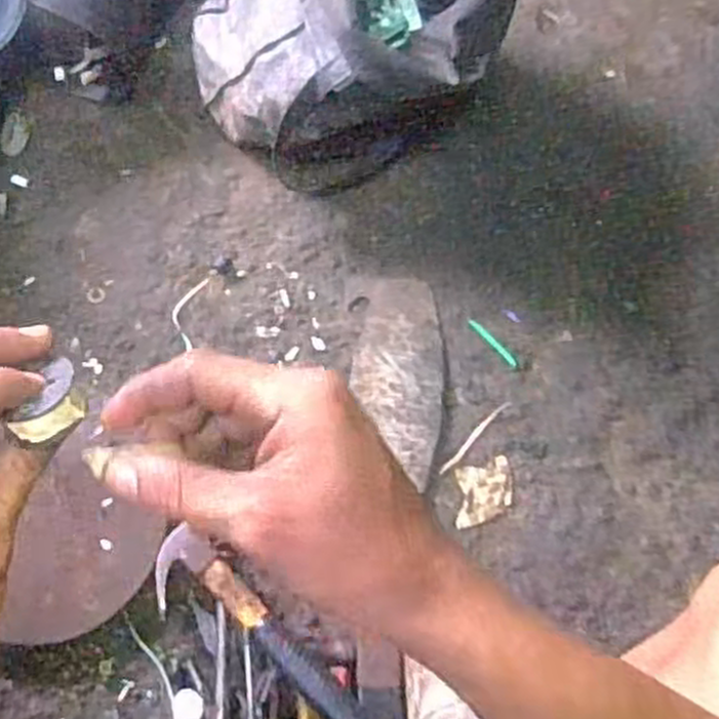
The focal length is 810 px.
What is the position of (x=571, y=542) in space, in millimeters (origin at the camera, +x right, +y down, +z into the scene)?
(199, 178, 906)

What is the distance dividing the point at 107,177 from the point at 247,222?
181mm

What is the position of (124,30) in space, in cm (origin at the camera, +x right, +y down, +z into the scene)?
(-28.8, -40.9, 94.0)

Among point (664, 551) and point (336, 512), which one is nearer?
point (336, 512)

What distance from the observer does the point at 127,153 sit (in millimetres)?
953

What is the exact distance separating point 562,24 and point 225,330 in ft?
2.012

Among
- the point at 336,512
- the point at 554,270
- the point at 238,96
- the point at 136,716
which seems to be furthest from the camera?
the point at 554,270

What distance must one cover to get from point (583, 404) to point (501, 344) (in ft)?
0.341

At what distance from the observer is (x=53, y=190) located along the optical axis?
92.4 centimetres

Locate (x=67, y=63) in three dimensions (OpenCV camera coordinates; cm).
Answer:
(-35.2, -36.1, 91.1)

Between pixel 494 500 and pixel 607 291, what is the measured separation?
27.3cm

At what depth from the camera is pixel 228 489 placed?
0.285 m

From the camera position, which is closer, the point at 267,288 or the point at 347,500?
the point at 347,500

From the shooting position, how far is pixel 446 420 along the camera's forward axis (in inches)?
36.54

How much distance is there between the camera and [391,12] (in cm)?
91.8

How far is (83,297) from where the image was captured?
899mm

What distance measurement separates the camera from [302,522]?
0.933 feet

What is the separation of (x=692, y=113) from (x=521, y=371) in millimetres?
419

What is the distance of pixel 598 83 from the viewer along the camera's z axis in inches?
43.21

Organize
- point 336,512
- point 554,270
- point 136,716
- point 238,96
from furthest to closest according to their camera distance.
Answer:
point 554,270, point 238,96, point 136,716, point 336,512

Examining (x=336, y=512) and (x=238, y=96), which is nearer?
(x=336, y=512)

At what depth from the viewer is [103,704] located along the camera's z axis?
0.765 meters

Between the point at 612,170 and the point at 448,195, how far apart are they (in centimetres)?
20.2
